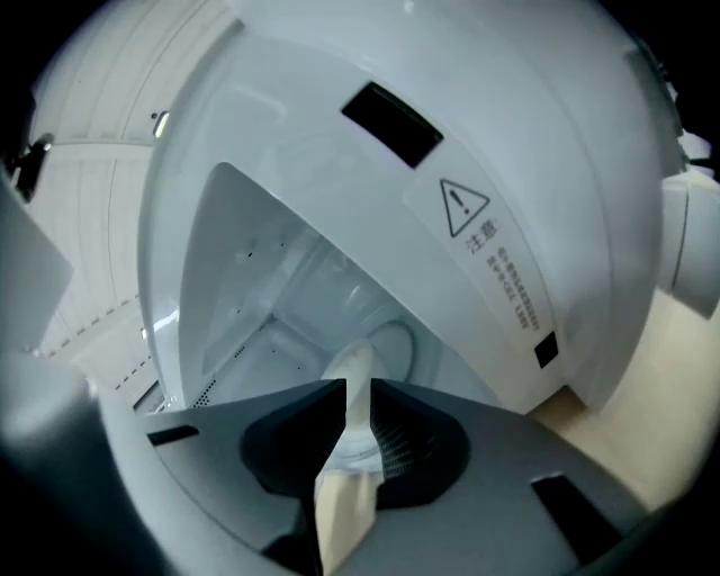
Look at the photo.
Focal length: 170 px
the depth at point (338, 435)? 9.0 cm.
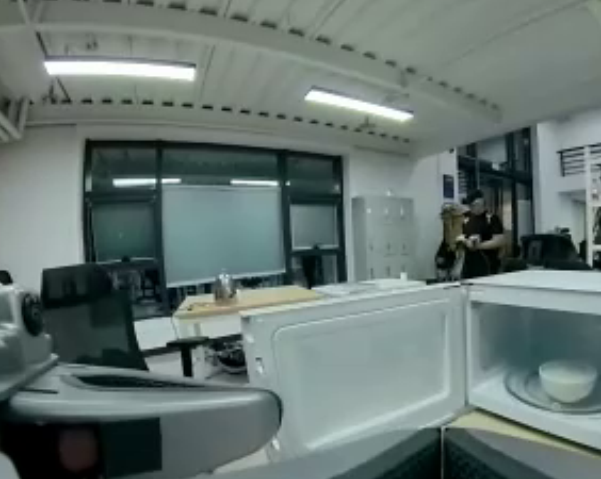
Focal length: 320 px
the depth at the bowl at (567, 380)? 34.9 cm.
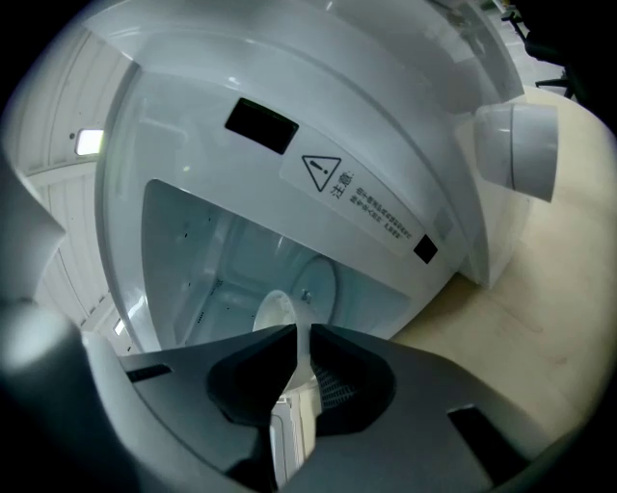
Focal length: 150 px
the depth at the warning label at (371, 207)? 5.7 cm.
